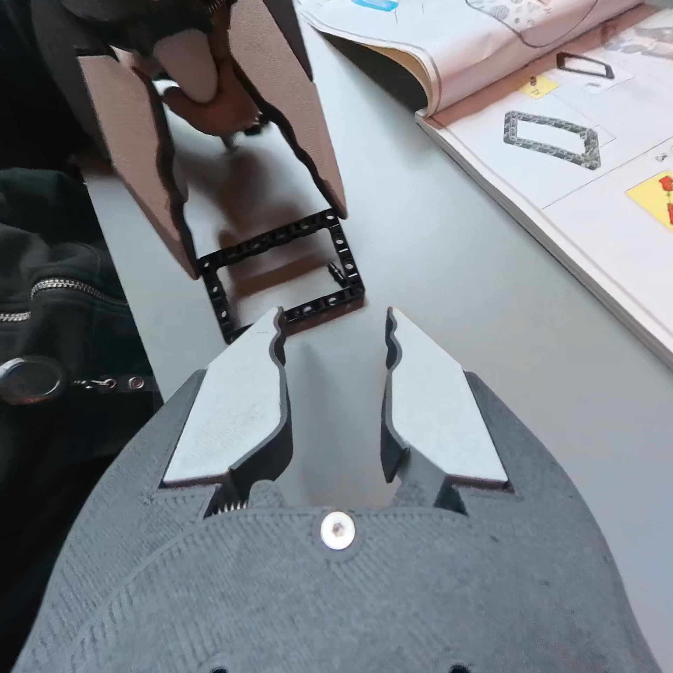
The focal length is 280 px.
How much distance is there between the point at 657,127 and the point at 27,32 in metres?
0.40

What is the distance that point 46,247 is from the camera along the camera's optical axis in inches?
8.30

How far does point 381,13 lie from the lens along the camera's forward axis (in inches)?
9.61

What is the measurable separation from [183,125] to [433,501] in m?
0.34

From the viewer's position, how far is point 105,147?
0.14 meters

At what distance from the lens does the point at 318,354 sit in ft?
0.54

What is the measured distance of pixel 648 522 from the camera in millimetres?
118

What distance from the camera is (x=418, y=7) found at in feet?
0.74

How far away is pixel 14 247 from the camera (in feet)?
0.67

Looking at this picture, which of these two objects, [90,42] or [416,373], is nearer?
[416,373]

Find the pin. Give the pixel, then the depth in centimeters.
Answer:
(337, 271), 17.5 centimeters

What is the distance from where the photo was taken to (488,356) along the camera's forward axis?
150 mm

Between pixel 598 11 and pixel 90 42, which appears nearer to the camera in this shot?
pixel 90 42

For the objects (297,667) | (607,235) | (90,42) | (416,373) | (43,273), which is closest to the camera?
(297,667)

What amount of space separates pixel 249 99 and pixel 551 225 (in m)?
0.20

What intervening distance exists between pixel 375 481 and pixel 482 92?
0.27m

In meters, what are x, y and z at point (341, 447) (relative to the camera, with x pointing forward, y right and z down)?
(0.146, 0.003, 0.057)

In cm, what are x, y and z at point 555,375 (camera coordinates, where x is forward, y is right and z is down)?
(14.2, 11.0, 1.9)
